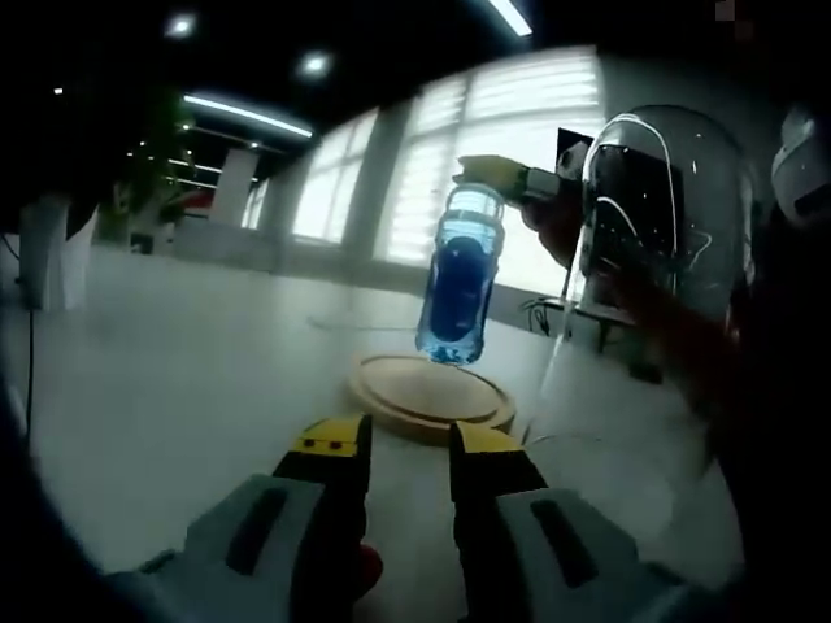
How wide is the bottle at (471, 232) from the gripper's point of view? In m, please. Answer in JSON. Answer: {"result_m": 0.062}
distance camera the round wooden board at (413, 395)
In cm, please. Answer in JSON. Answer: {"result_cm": 23.0}
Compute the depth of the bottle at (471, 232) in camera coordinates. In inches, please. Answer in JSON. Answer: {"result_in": 9.7}
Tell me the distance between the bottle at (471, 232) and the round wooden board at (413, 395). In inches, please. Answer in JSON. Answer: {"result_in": 6.1}
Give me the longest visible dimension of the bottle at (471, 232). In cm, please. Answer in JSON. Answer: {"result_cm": 17.5}
